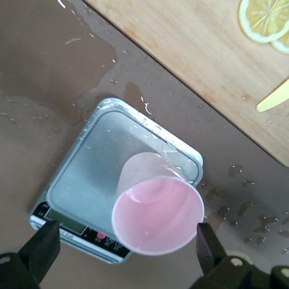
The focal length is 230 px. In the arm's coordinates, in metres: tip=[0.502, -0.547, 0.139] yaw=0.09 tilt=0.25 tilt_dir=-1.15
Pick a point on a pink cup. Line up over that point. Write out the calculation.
Pink cup: pixel (156, 214)
Where the gripper would land: (125, 159)
Error right in the picture ≈ 0.031 m
Error up in the picture ≈ -0.038 m
Picture right, in the arm's axes = (cos(yaw), sin(yaw)) = (cos(0.09), sin(0.09)) = (0.996, 0.090)
Picture up, in the arm's axes = (-sin(yaw), cos(yaw)) = (-0.090, 0.996)
Move = error right · picture right + error up · picture up = 0.031 · (0.996, 0.090) + (-0.038) · (-0.090, 0.996) = (0.034, -0.035) m
Goal = tip + move = (0.502, -0.547) + (0.034, -0.035) = (0.536, -0.582) m
Length of the move = √(0.034² + (-0.035)²) = 0.049 m
Lined up before the move (within 0.02 m)? 0.049 ≥ 0.02, so no
